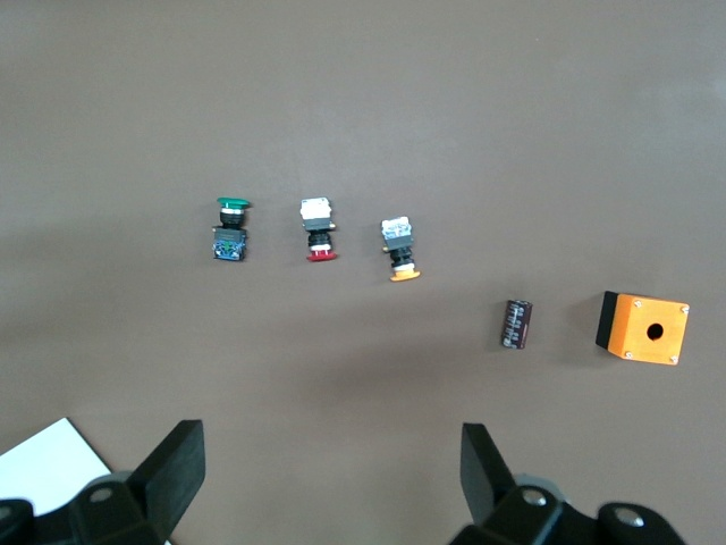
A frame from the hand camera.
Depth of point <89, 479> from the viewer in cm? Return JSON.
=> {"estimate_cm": 57.7}
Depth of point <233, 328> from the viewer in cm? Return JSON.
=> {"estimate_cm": 59.6}
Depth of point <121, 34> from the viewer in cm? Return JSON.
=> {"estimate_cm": 55.1}
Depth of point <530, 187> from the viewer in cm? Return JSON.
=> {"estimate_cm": 57.5}
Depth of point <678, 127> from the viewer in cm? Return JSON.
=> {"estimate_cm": 56.6}
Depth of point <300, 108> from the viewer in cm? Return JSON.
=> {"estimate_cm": 56.2}
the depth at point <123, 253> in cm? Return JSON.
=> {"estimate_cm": 58.4}
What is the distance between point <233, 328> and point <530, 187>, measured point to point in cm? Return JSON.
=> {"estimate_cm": 43.9}
